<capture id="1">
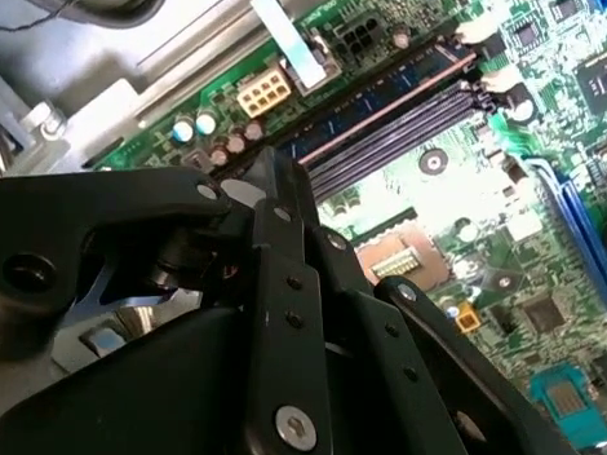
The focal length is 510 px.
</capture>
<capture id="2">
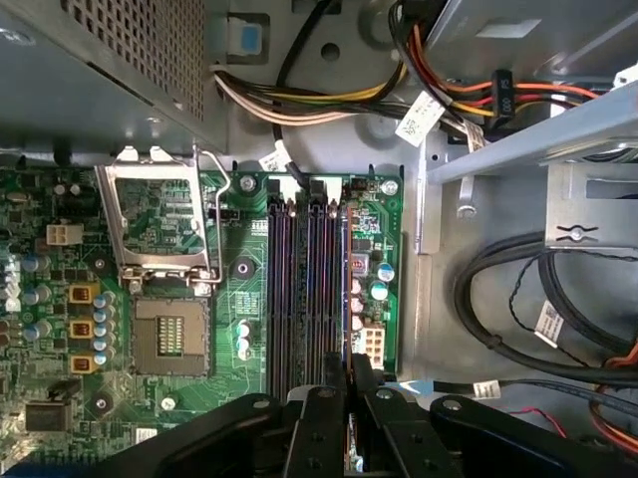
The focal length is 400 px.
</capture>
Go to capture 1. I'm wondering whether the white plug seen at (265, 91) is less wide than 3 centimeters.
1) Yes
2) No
1

